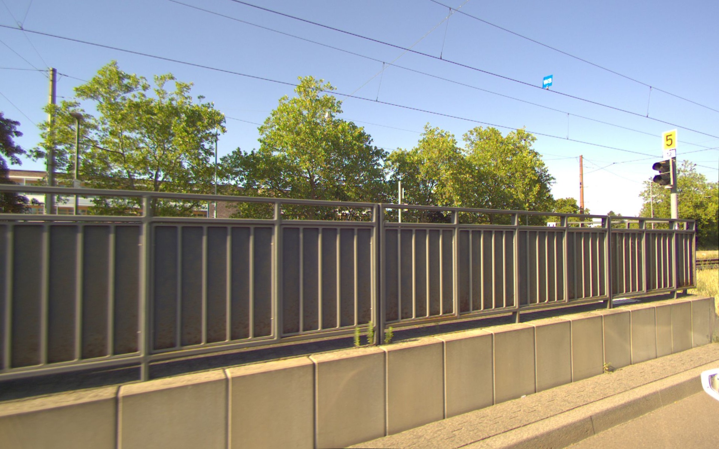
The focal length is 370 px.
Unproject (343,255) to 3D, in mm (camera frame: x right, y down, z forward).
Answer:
(-126, 186, 2520)

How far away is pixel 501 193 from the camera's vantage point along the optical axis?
36587 millimetres

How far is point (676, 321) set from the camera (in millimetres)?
4394

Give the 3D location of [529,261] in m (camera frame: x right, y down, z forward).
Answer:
(1.55, 0.31, 3.43)

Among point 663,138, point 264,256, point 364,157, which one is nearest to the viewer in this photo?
point 264,256

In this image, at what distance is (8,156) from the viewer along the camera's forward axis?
2864cm

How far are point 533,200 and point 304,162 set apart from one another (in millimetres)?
28953

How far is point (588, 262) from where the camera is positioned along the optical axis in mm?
3898

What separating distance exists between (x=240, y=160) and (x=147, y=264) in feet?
84.6

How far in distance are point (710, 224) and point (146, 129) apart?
325 ft

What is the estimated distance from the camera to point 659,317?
4.23m

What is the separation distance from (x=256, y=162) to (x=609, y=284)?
85.3 ft

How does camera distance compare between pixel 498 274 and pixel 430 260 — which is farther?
pixel 498 274

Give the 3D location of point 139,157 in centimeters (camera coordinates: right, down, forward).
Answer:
(-1451, -438, 2408)

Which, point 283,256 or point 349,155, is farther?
point 349,155

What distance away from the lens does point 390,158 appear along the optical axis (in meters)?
37.2

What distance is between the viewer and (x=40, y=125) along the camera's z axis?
20.3m

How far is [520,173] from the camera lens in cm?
3876

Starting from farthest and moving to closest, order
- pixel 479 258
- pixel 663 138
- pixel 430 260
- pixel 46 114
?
pixel 46 114 → pixel 663 138 → pixel 479 258 → pixel 430 260

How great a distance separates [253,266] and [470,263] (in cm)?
174

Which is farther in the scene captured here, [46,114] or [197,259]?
[46,114]

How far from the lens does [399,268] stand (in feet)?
9.00

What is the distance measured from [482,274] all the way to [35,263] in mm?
2908
